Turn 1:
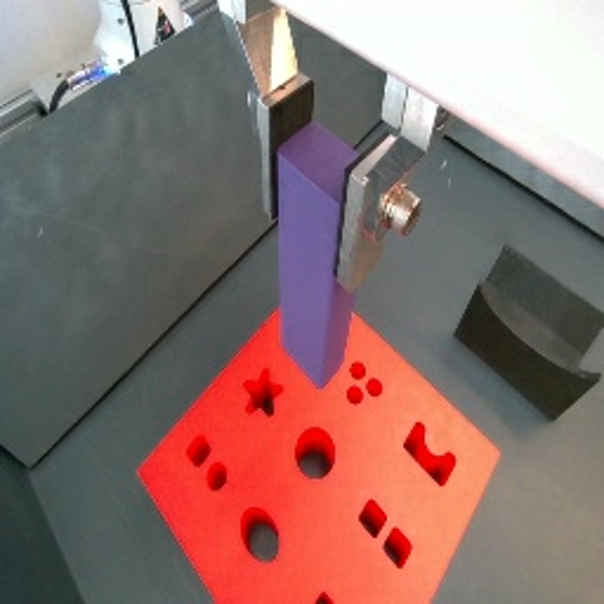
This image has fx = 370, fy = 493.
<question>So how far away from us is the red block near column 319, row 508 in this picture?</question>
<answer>30.6 centimetres.</answer>
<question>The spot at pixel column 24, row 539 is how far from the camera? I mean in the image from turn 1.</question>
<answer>31.6 centimetres.</answer>
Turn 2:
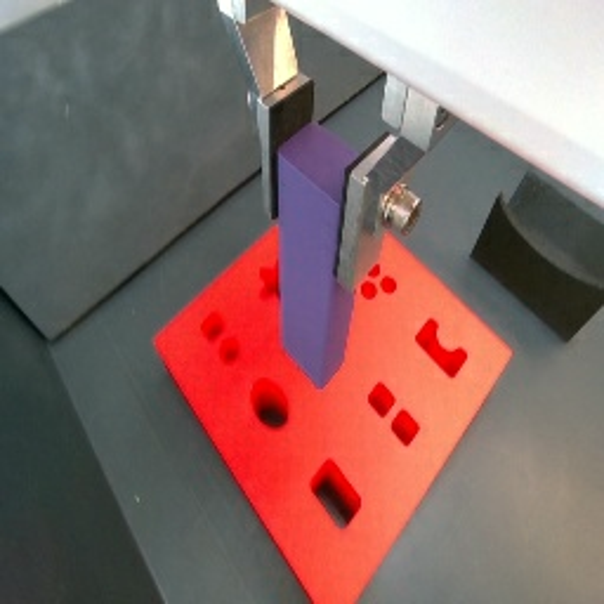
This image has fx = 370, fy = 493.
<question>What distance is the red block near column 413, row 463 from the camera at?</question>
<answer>28.5 centimetres.</answer>
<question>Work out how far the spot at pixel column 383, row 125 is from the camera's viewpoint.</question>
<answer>52.5 centimetres.</answer>
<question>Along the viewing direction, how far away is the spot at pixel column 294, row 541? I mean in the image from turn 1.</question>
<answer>29.6 centimetres.</answer>
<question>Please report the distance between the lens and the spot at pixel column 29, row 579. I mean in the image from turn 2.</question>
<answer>20.7 centimetres.</answer>
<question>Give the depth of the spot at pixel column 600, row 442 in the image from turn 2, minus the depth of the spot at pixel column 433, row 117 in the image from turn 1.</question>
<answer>24.3 centimetres.</answer>
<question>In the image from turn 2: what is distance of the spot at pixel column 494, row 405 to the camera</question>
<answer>35.5 centimetres.</answer>
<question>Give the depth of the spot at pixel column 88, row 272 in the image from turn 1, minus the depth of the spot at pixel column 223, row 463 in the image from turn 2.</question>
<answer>5.3 centimetres.</answer>
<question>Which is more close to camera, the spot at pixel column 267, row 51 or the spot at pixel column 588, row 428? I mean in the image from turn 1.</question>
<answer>The spot at pixel column 267, row 51.</answer>
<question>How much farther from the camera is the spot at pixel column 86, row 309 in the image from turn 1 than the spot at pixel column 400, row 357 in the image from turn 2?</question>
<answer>6.7 centimetres.</answer>
